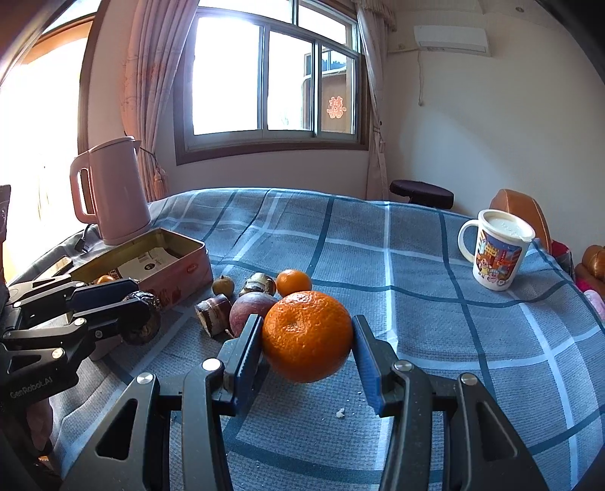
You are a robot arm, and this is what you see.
In a left-to-right mirrored copy of this picture, which half holds the cartoon mug: left or right?
Answer:
left
After turning this image a quarter turn clockwise, is the pink kettle above or below the cartoon mug?
Answer:
above
To put the pink kettle at the image centre by turning the camera, should the camera turn left or right?
Answer:
left
If a radar at the camera scanned the scene, which of the pink kettle or the cartoon mug would give the shorter echo delay?
Answer:
the cartoon mug
